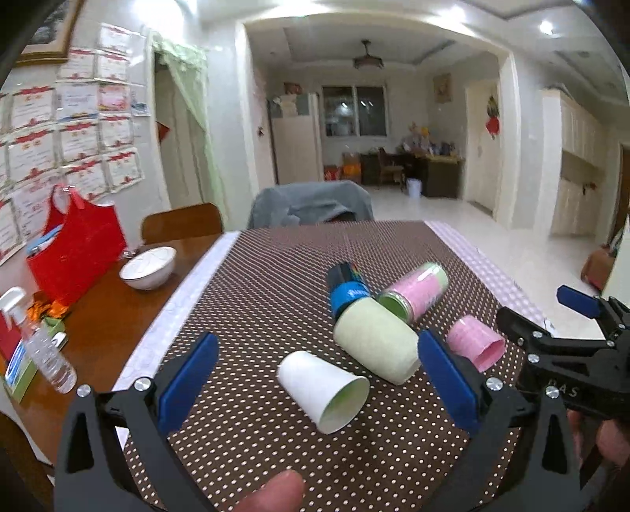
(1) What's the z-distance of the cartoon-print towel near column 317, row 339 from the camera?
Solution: Cartoon-print towel not found
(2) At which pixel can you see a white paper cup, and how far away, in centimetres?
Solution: column 323, row 387, 21.1 cm
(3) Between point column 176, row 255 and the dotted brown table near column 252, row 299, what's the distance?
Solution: About 38.6 cm
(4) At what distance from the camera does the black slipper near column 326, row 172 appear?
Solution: Not in the image
